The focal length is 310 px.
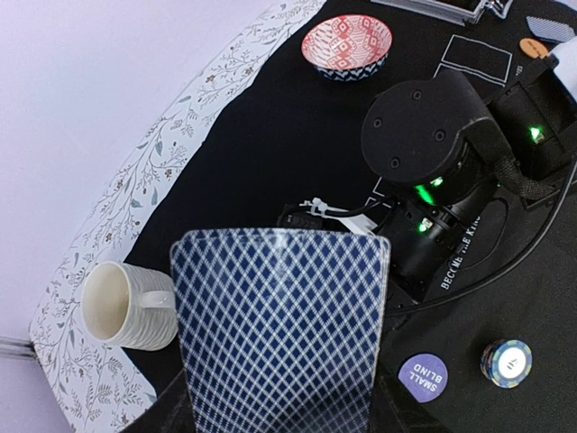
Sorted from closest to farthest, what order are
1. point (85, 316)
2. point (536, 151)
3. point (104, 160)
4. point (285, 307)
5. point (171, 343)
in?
point (285, 307), point (536, 151), point (85, 316), point (171, 343), point (104, 160)

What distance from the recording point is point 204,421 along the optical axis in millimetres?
69

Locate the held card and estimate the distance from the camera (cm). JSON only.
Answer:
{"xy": [281, 325], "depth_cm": 7.2}

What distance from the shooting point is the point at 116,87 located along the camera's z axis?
403 mm

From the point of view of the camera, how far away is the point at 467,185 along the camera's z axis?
149 millimetres

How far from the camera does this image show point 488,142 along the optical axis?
127mm

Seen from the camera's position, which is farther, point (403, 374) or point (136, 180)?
point (136, 180)

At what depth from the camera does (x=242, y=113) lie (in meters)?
0.420

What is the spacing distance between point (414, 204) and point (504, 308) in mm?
155

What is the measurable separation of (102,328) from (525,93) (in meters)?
0.440

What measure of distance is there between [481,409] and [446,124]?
25.8cm

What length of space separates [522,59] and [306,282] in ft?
1.560

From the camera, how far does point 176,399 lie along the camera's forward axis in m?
0.064

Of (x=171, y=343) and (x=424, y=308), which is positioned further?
(x=171, y=343)

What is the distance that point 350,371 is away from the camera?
73 millimetres

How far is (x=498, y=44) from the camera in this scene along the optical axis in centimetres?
33.4

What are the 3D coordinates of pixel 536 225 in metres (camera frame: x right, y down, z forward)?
(0.260, 0.014, 0.245)

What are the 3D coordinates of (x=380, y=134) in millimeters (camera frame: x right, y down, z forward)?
(50, -41, 154)
